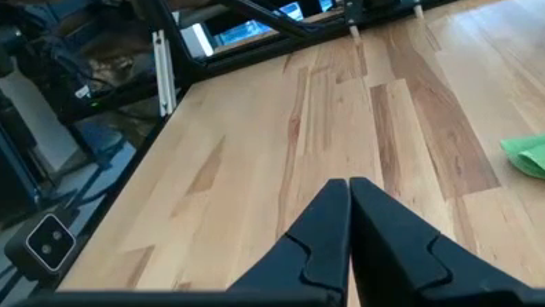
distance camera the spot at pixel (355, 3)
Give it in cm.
about 75.2 centimetres
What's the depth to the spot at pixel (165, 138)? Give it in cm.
about 65.3 centimetres
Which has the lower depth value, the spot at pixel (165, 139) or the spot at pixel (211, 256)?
the spot at pixel (211, 256)
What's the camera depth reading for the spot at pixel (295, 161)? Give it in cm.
about 46.7 centimetres
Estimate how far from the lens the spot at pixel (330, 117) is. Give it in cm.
about 51.5 centimetres
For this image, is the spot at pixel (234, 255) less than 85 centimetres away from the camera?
yes
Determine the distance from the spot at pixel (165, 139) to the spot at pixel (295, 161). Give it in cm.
about 25.3 centimetres
